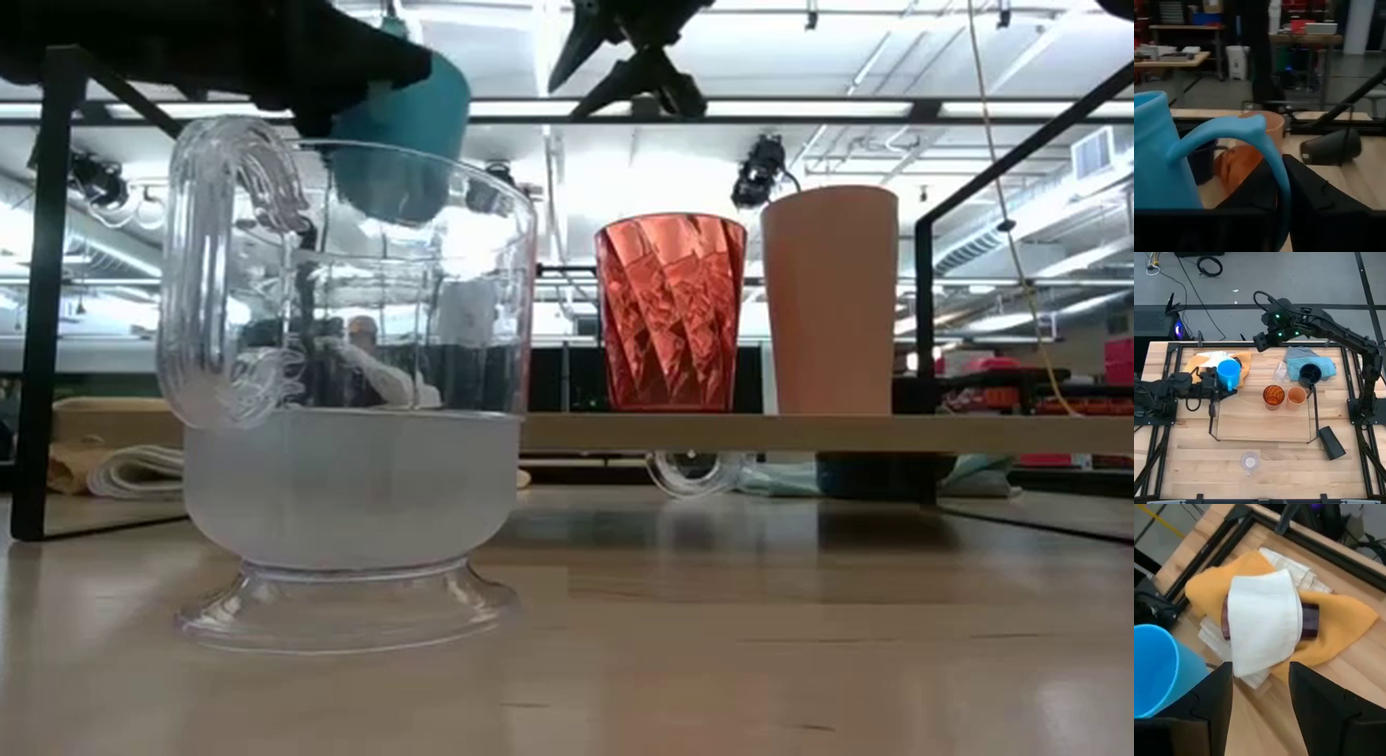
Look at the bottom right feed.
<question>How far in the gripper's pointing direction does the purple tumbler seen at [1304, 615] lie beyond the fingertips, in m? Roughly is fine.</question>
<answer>0.25 m</answer>
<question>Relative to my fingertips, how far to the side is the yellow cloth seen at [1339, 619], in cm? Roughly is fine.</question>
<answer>16 cm right</answer>
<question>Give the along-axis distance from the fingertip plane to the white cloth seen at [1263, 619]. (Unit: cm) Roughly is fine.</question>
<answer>25 cm</answer>
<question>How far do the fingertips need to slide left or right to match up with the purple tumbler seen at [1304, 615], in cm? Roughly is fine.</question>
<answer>9 cm right</answer>
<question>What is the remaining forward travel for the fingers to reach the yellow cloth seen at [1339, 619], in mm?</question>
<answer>279 mm</answer>
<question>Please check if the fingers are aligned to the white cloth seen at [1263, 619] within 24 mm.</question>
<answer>No</answer>
